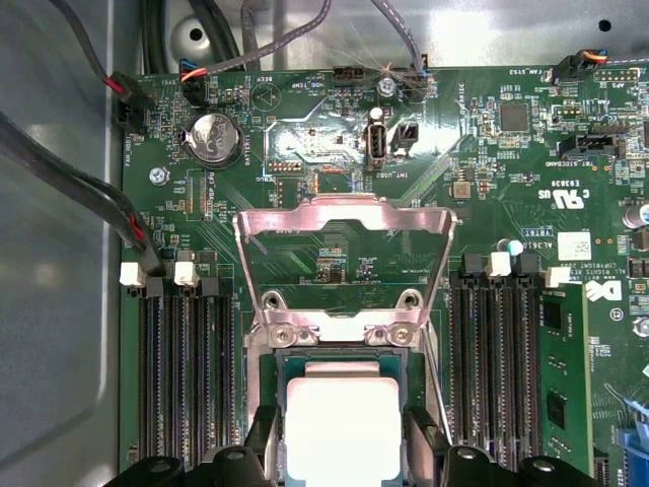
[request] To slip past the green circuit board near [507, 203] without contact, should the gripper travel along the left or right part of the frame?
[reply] left
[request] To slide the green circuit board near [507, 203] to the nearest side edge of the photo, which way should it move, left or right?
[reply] right
